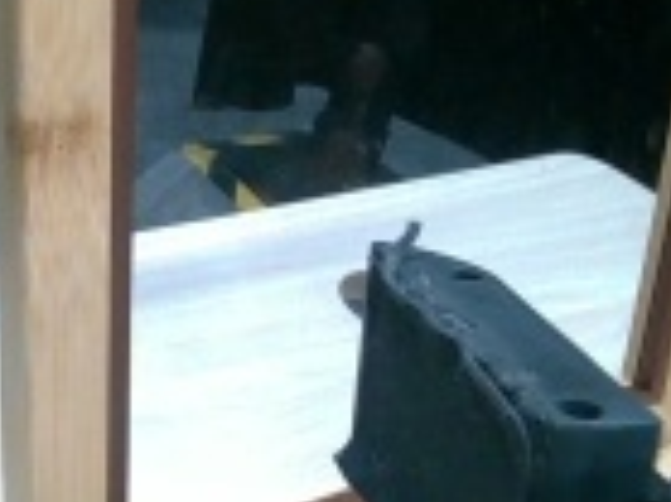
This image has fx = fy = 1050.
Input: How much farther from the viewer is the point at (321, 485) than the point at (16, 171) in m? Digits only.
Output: 0.084
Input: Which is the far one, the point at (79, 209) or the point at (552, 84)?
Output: point at (552, 84)
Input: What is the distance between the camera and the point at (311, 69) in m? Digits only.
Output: 0.222
